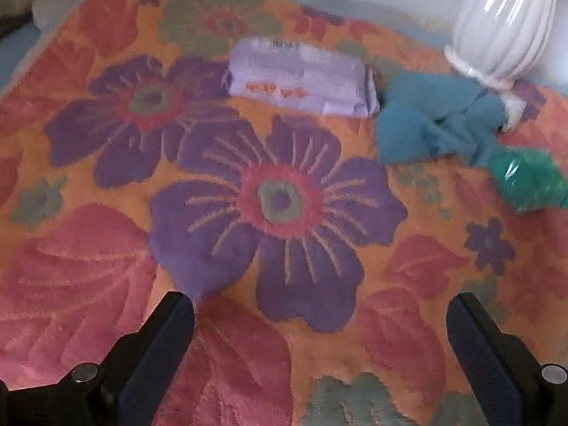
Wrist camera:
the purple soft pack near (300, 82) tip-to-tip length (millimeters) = 88
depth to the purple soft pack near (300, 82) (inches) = 7.8
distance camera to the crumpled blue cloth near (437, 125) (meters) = 0.205
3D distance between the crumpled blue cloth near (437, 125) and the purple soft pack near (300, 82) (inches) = 3.2
